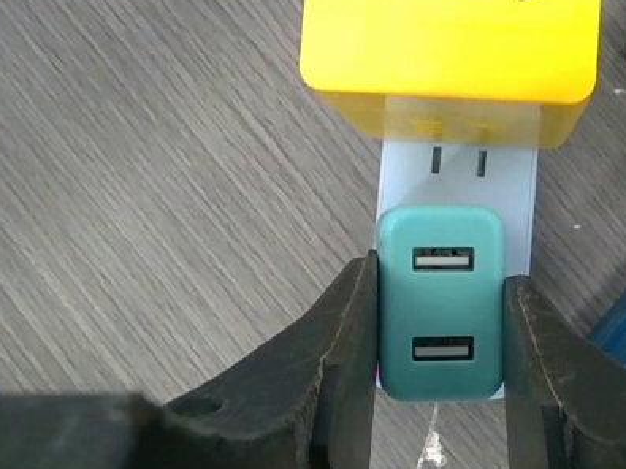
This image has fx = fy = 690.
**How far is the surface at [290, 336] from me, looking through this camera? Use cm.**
10.6 cm

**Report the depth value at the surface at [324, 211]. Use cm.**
22.4 cm

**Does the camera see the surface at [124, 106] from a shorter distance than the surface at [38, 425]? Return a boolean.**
false

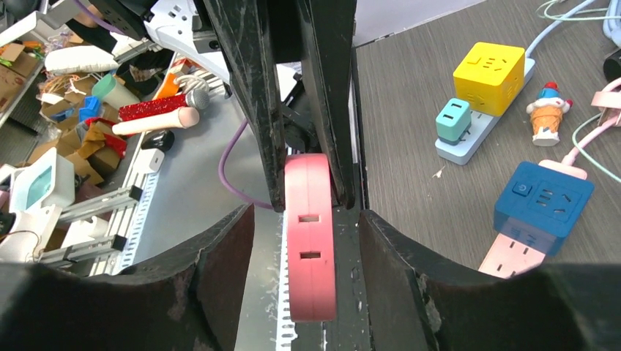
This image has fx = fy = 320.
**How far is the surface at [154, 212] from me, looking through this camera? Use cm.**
66.0 cm

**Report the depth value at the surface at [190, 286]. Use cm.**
7.0 cm

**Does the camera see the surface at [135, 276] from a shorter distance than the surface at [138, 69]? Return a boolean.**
true

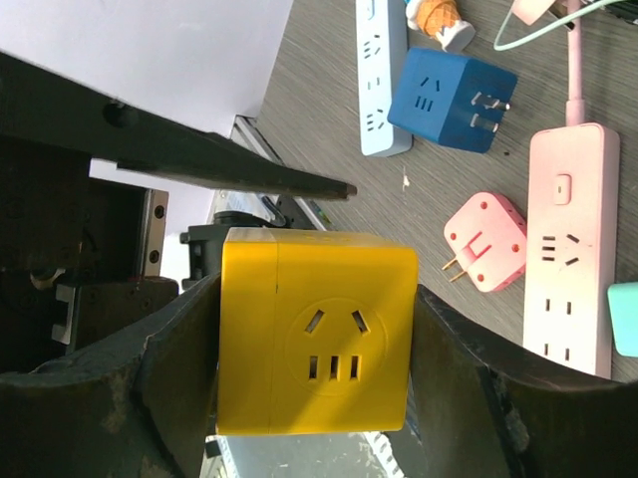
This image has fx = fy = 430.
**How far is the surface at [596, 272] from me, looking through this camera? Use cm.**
24.2 cm

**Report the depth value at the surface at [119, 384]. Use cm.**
6.9 cm

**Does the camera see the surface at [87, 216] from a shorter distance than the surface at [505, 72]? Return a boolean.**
true

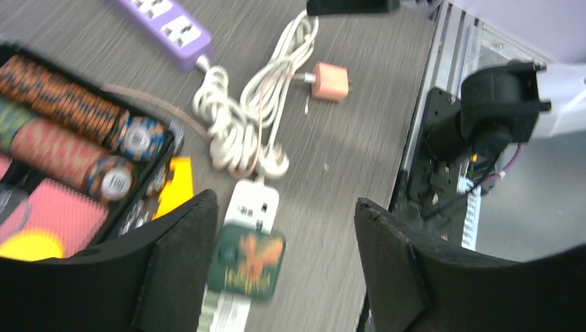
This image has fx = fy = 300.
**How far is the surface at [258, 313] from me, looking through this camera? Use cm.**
30.8 cm

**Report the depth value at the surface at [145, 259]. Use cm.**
7.5 cm

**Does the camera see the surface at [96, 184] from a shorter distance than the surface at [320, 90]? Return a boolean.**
true

